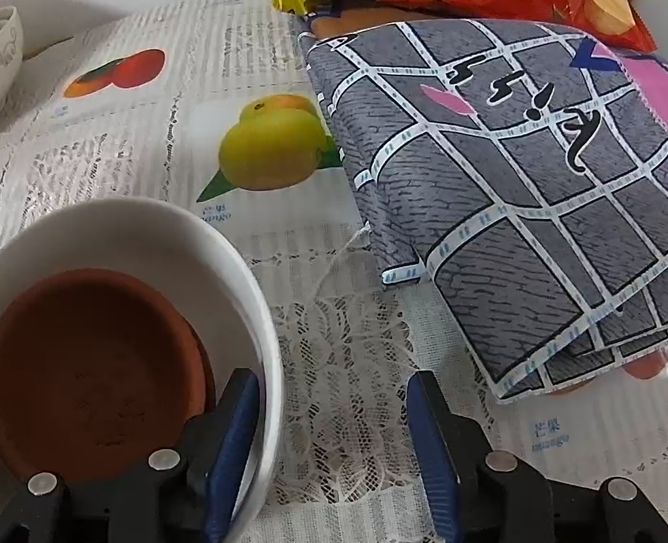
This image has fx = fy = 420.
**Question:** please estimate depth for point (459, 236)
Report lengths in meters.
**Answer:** Approximately 0.119 meters.

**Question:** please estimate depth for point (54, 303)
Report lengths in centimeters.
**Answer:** Approximately 10.7 centimeters.

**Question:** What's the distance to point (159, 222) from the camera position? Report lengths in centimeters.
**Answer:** Approximately 11.9 centimeters.

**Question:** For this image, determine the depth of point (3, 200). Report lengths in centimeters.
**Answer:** Approximately 19.9 centimeters.

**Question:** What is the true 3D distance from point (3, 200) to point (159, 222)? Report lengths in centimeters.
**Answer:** Approximately 17.5 centimeters.

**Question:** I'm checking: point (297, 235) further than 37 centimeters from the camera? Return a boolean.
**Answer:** False

